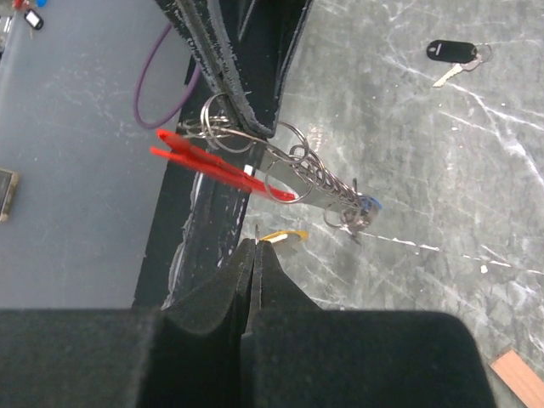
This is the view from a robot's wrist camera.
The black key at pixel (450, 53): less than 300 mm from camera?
no
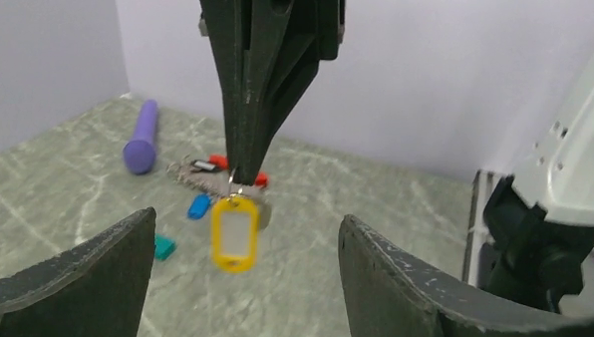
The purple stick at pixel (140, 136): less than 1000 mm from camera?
yes
